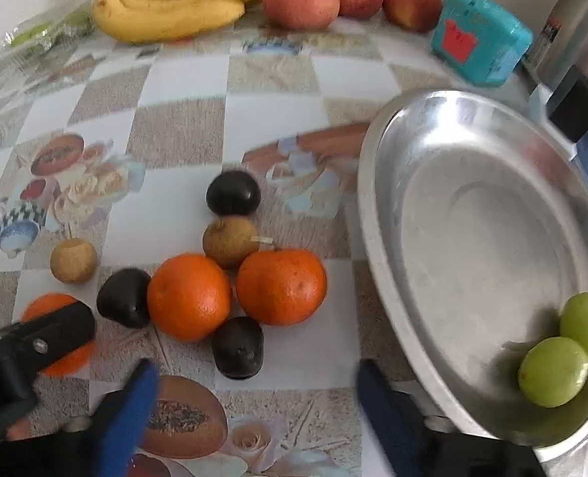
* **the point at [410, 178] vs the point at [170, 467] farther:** the point at [410, 178]
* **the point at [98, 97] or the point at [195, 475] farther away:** the point at [98, 97]
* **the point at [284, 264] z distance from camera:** 11.4 centimeters
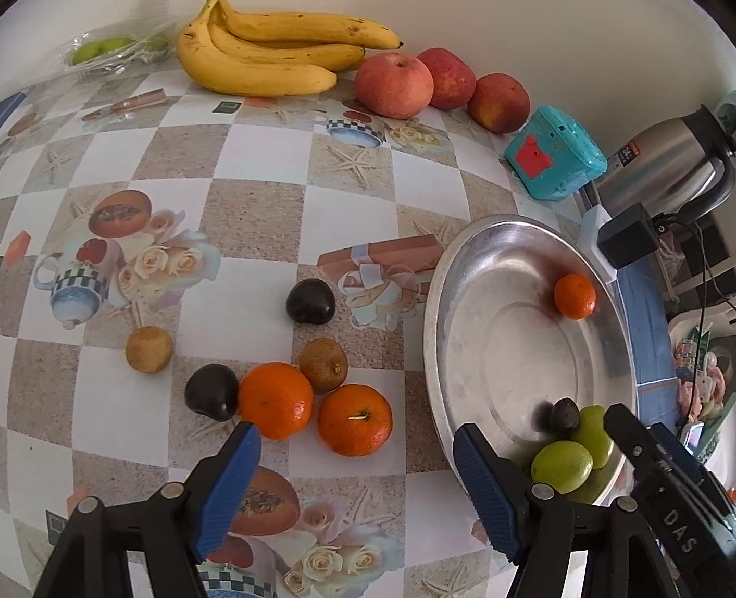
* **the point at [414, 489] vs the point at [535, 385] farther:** the point at [535, 385]
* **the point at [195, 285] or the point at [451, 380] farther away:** the point at [451, 380]
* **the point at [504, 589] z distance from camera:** 14.4 centimeters
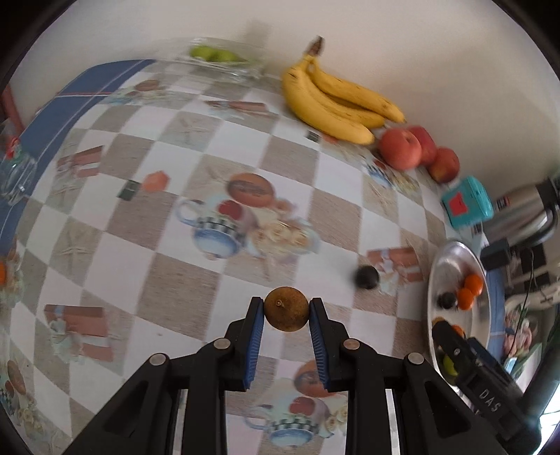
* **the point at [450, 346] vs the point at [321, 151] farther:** the point at [321, 151]
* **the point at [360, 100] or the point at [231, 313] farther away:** the point at [360, 100]
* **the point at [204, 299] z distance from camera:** 17.2 centimeters
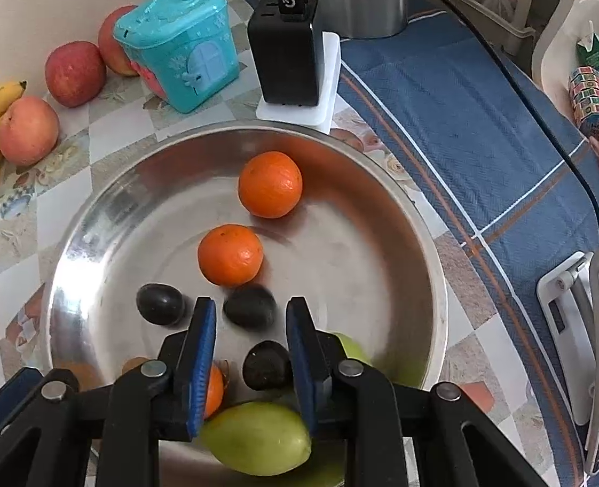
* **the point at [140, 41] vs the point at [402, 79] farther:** the point at [402, 79]
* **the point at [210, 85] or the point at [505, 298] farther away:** the point at [210, 85]
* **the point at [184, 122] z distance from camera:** 25.0 centimeters
